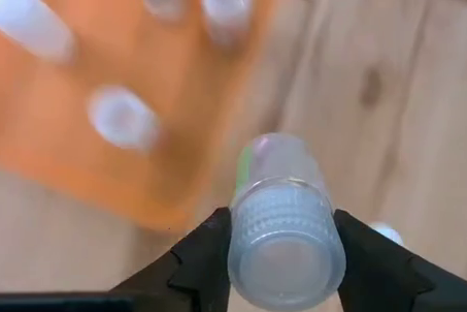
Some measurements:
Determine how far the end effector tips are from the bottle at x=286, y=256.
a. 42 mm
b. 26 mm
b.
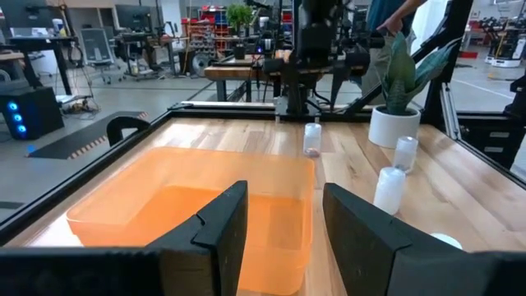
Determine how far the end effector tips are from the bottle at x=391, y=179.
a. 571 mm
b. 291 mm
b.
